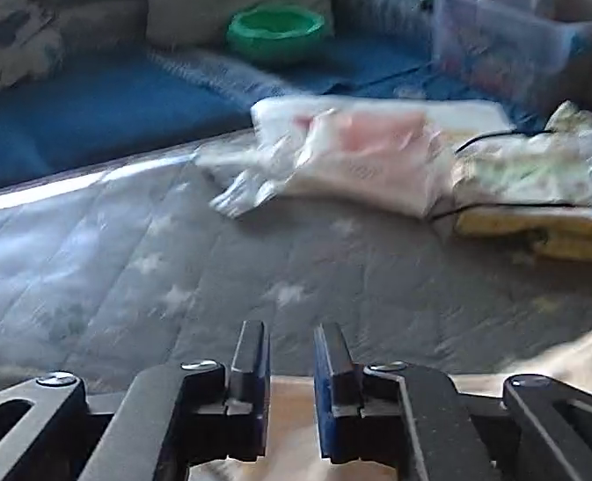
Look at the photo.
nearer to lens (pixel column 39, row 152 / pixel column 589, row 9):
pixel column 39, row 152
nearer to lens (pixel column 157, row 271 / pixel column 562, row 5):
pixel column 157, row 271
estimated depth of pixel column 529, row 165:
58 cm
